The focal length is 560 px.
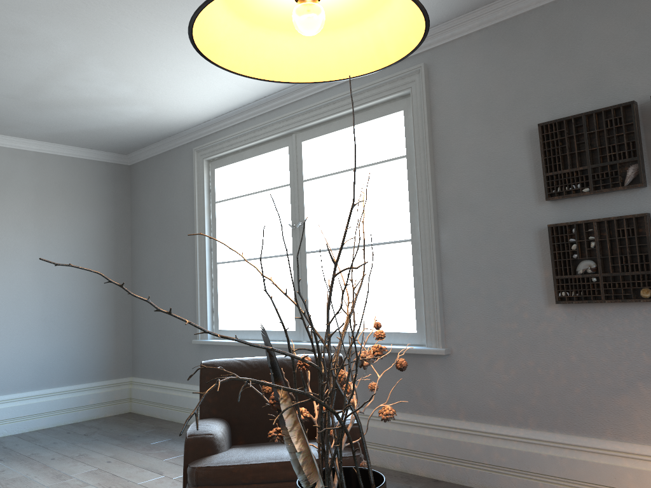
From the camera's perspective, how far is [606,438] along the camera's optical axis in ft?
9.11

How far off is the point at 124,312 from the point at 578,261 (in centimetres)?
469

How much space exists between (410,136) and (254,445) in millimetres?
2125

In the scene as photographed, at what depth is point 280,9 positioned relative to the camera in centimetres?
132

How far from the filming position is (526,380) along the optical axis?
10.1 feet

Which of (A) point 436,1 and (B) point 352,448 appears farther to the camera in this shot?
(A) point 436,1

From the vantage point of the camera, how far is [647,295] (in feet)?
8.66

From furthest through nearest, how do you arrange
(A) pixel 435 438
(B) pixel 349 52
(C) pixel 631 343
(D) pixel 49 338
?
(D) pixel 49 338 > (A) pixel 435 438 > (C) pixel 631 343 > (B) pixel 349 52

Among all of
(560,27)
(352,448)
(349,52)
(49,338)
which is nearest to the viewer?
(352,448)

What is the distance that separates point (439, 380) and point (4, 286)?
408cm

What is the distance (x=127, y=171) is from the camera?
619cm

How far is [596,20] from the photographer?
9.48 ft

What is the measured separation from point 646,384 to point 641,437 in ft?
0.84

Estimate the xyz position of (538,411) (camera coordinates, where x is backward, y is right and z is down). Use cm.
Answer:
(-301, 114, 91)

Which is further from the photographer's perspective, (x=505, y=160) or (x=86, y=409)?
(x=86, y=409)

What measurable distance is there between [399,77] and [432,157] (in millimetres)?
607

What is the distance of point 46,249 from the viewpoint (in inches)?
216

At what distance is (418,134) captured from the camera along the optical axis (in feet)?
11.8

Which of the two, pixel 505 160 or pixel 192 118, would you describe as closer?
pixel 505 160

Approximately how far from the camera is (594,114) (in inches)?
110

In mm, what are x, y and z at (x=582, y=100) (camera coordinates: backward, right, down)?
(-2924, 1330, -725)

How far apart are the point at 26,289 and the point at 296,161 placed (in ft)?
9.68

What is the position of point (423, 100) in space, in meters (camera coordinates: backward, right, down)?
(-3.55, 0.62, -0.88)
